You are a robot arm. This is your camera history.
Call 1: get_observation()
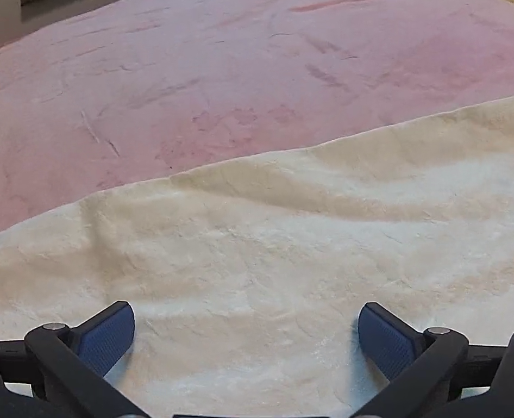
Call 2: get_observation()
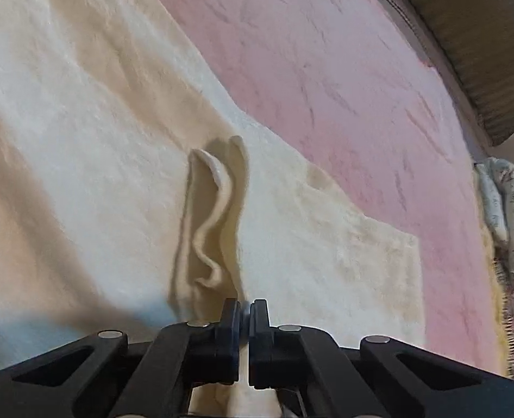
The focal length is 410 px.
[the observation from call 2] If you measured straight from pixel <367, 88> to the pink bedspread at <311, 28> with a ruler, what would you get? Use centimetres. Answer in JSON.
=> {"result_cm": 11.1}
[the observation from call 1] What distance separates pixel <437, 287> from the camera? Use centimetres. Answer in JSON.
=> {"result_cm": 15.5}
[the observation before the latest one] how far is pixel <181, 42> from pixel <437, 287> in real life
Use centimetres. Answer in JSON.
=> {"result_cm": 36.2}
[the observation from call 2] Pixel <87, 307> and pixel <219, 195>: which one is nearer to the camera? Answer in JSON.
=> {"result": "pixel <87, 307>"}
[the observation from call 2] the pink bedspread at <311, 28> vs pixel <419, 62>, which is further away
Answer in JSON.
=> {"result": "pixel <419, 62>"}
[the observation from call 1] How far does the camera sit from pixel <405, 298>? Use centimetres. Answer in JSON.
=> {"result_cm": 15.3}
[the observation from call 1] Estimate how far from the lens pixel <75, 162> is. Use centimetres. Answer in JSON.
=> {"result_cm": 26.2}
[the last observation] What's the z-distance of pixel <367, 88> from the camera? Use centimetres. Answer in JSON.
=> {"result_cm": 47.7}
